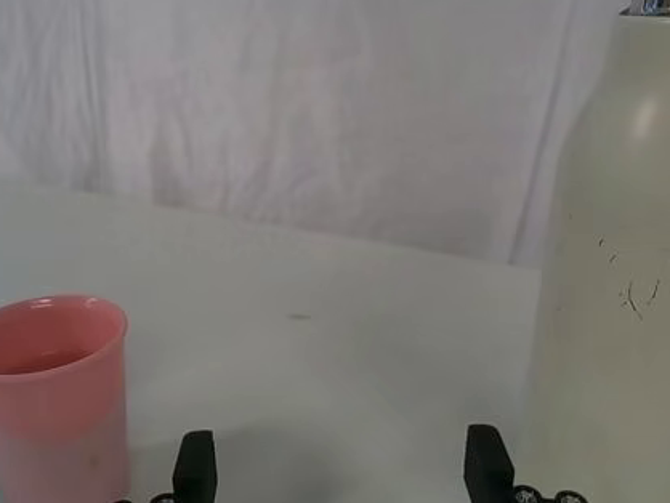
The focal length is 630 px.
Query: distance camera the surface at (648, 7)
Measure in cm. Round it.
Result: The depth is 17 centimetres.
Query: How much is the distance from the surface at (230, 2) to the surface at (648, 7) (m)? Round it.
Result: Estimated: 0.55 metres.
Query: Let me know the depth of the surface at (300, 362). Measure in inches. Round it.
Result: Its depth is about 15 inches.
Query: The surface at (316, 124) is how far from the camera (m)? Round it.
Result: The surface at (316, 124) sits about 0.64 metres away.
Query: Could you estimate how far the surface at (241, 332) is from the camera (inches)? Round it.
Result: Estimated at 17 inches.
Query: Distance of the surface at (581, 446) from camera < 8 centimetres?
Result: no
